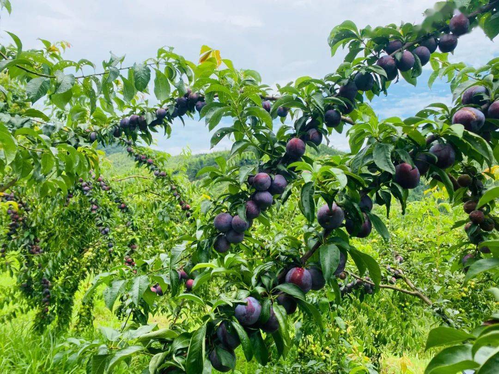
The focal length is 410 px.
| more distant of the green leaf at (446, 336) / the dark purple plum at (248, 311) | The dark purple plum |
| the dark purple plum at (248, 311) span across | 1.8 inches |
| real distance the green leaf at (446, 336) to the dark purple plum at (248, 311) | 14.3 inches |
